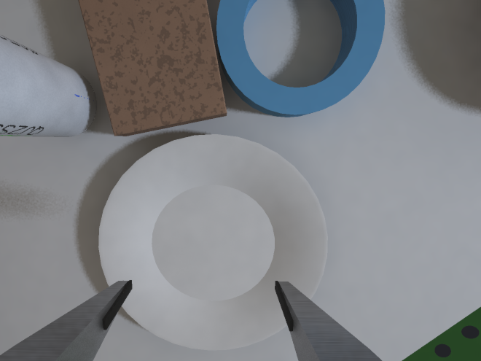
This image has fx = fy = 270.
* **the can depth from viewpoint:** 0.13m
* **which closer to hand, the plate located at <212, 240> or the roll of tape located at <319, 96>:** The plate
* **in-plane offset from the tool axis to the box located at <154, 63>:** 0.04m to the left, then 0.12m up
